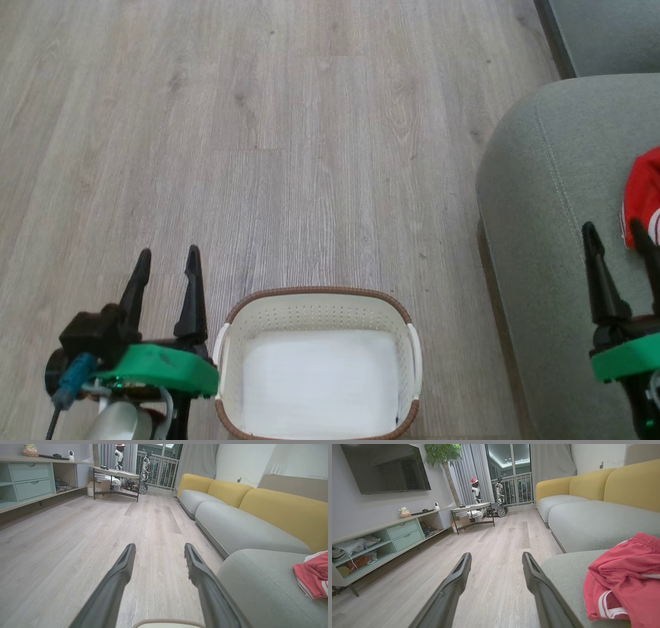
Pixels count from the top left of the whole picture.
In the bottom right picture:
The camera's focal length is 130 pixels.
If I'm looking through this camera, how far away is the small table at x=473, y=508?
229.4 centimeters from the camera.
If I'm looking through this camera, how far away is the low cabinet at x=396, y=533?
150.3 centimeters from the camera.
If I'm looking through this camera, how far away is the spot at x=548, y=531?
176.3 centimeters from the camera.
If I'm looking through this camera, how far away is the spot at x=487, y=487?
376.1 centimeters from the camera.
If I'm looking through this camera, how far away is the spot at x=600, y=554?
44.7 centimeters from the camera.
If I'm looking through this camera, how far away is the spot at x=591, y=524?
76.0 centimeters from the camera.
